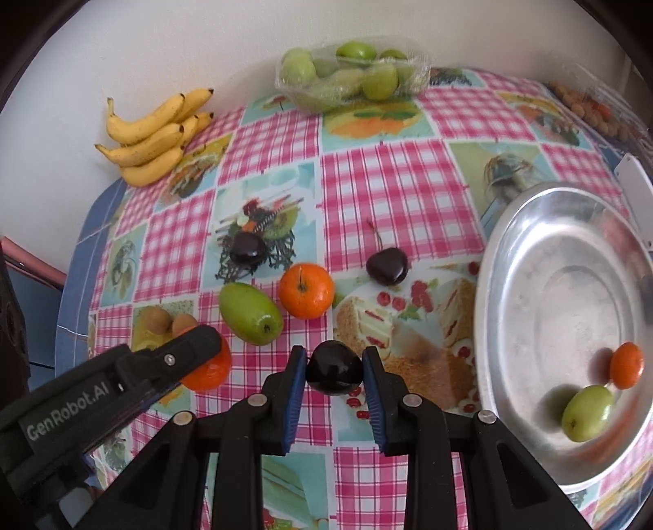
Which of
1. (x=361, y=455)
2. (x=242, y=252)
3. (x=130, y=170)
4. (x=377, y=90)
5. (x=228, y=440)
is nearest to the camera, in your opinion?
(x=228, y=440)

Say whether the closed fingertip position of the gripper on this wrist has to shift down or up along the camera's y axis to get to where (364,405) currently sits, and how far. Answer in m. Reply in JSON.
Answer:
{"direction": "down", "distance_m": 0.041}

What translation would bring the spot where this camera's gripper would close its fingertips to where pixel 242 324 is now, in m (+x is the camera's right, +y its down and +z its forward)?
(-0.059, -0.012, 0.026)

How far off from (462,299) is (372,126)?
19.6cm

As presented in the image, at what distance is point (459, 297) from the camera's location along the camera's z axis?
156mm

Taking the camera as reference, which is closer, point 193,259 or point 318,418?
point 318,418

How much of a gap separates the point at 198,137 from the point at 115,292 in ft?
0.93

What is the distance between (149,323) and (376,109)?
13.10 inches

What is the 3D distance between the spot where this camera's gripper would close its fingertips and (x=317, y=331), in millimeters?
47

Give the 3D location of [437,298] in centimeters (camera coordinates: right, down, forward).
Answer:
(7.2, 0.8, 16.0)

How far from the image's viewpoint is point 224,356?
0.13 m

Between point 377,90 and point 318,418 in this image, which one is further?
point 377,90

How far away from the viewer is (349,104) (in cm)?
24.1

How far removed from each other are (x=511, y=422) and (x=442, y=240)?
0.458 feet

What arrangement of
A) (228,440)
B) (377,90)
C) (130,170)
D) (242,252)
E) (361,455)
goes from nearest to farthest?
(228,440) → (361,455) → (242,252) → (377,90) → (130,170)

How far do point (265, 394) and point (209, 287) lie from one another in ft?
0.53

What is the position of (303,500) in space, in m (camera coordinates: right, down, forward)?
(-0.020, 0.158, 0.134)

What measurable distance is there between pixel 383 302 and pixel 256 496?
14.4 cm

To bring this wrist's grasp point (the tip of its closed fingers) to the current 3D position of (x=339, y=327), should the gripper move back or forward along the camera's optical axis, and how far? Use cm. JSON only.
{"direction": "forward", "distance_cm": 4.2}

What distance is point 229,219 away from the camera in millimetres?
231

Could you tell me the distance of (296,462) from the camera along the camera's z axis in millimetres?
146

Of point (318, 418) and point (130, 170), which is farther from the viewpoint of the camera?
point (130, 170)

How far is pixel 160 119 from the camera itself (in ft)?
0.82

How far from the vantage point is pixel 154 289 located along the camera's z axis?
0.23 m

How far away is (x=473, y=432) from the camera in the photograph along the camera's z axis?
62 millimetres

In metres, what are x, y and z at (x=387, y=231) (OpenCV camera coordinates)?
(0.043, -0.042, 0.184)

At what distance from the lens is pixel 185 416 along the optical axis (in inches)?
2.51
